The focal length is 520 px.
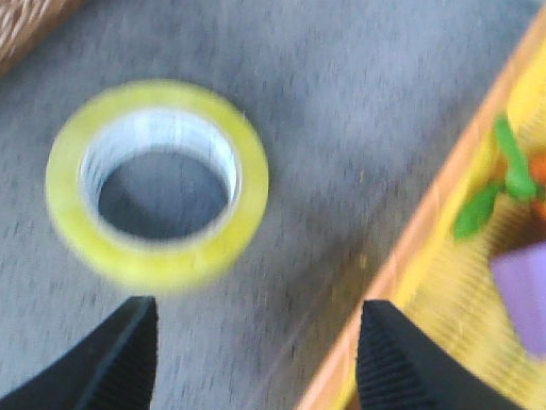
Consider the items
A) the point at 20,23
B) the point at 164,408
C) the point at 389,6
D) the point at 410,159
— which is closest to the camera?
the point at 164,408

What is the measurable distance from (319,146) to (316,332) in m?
0.116

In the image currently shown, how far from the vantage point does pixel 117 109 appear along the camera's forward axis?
0.280m

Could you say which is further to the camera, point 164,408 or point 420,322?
point 420,322

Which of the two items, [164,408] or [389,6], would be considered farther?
[389,6]

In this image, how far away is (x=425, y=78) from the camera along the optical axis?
0.362 m

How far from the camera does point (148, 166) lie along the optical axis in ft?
1.035

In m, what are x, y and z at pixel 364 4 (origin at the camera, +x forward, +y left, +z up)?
(0.371, -0.064, 0.140)

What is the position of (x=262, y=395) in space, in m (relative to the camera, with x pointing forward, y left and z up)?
(0.285, 0.006, -0.103)

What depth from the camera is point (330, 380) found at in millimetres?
220

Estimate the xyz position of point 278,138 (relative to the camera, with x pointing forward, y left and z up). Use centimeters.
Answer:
(33.4, -0.3, 4.2)

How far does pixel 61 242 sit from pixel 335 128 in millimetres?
182

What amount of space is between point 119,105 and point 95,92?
50mm

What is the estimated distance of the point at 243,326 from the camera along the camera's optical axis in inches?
11.59

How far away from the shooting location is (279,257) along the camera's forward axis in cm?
31.0

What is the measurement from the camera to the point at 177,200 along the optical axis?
0.313 m

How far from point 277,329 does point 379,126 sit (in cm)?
14.8

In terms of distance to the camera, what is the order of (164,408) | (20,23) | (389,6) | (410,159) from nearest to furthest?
(164,408) < (20,23) < (410,159) < (389,6)

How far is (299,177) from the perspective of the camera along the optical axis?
32.8cm

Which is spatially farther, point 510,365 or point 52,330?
point 510,365

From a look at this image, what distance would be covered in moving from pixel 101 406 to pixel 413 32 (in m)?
0.351

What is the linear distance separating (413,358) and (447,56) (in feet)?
1.064

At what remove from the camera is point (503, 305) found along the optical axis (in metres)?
0.317
